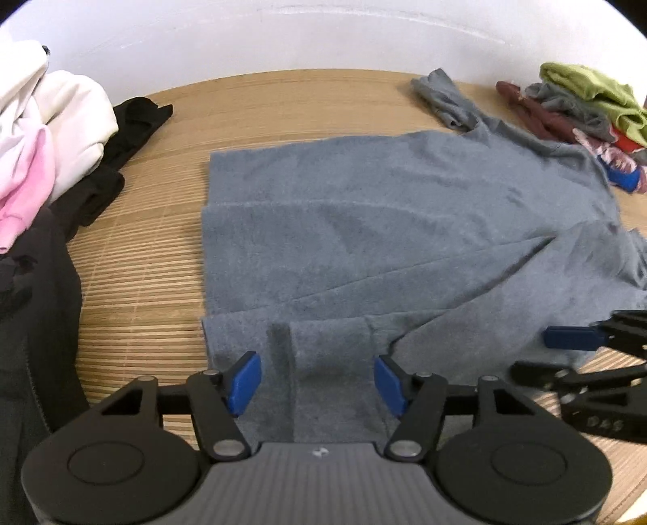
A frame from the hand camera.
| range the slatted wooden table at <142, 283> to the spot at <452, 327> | 10 in |
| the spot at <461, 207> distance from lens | 12 in |
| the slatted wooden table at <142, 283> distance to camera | 9 in |
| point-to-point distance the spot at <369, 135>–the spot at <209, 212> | 9 in |
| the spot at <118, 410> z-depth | 3 in |
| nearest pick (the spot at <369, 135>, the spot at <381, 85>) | the spot at <369, 135> |
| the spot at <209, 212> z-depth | 10 in |
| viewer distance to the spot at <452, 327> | 8 in |
